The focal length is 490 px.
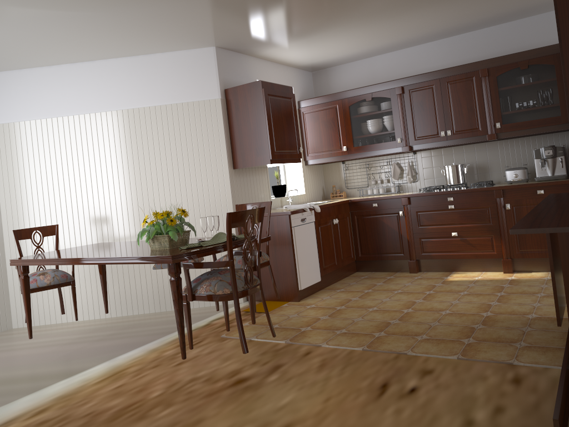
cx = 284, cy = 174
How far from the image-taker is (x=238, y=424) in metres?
2.23

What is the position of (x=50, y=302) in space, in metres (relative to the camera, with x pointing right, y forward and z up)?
(-2.22, 4.66, -1.21)

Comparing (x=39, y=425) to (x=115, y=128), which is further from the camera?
(x=115, y=128)

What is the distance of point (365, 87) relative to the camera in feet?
17.8

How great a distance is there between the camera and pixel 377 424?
209 cm

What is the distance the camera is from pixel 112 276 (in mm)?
4660

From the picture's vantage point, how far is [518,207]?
452 cm

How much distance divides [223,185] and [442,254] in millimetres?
2287

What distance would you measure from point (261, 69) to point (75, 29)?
2.04 m

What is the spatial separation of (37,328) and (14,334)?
0.19 meters

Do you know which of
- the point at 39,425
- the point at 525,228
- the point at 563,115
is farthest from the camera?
the point at 563,115

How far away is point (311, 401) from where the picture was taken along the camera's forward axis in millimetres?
2384

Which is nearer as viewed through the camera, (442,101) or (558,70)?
(558,70)

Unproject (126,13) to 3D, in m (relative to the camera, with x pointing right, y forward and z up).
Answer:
(-1.17, 3.64, 1.19)

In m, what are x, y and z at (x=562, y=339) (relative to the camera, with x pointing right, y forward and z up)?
(1.57, 2.77, -0.94)

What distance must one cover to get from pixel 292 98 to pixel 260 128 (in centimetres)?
58

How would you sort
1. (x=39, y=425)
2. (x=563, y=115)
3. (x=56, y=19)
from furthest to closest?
(x=563, y=115) > (x=56, y=19) > (x=39, y=425)

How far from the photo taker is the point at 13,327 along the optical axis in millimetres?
4660

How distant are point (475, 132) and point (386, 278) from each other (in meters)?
1.69

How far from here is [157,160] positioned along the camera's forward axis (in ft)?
15.3

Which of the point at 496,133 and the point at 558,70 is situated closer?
the point at 558,70

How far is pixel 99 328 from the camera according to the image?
14.0 ft

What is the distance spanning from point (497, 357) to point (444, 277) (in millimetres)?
2103
